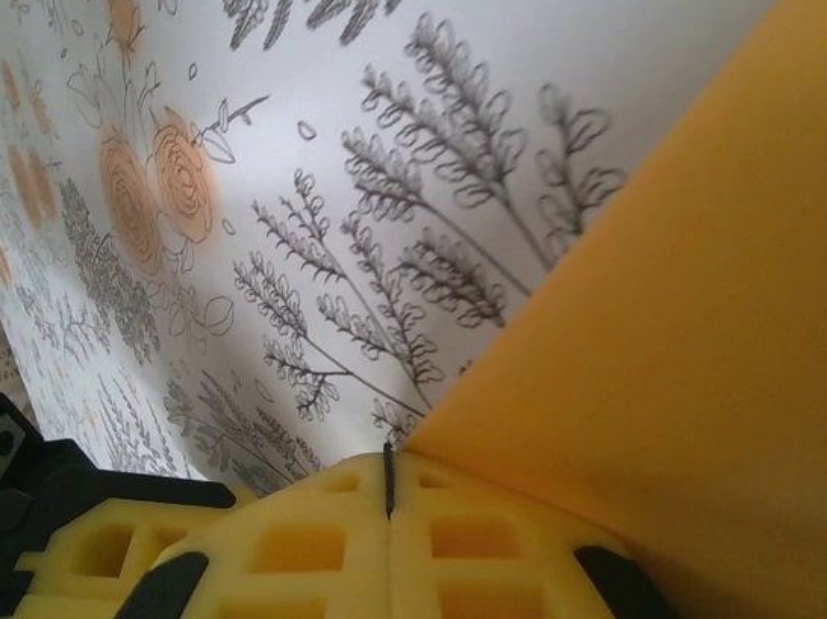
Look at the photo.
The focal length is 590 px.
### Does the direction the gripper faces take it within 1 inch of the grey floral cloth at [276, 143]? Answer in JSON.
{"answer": false}

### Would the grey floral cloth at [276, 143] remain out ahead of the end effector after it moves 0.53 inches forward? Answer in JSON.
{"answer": true}

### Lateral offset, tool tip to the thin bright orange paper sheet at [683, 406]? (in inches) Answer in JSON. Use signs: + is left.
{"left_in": -1.0}

